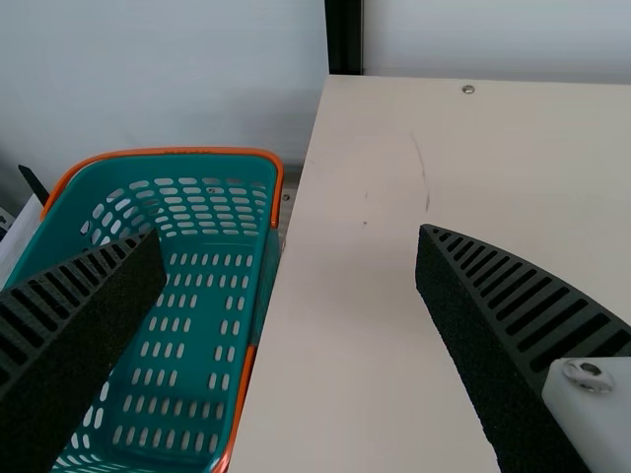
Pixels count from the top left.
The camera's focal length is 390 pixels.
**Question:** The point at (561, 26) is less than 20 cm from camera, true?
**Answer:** no

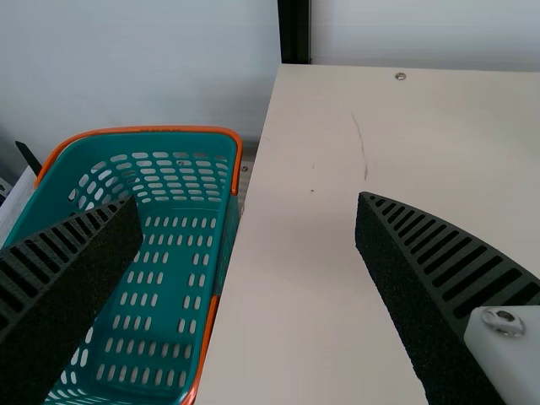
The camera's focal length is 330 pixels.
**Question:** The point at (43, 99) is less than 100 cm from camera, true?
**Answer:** yes

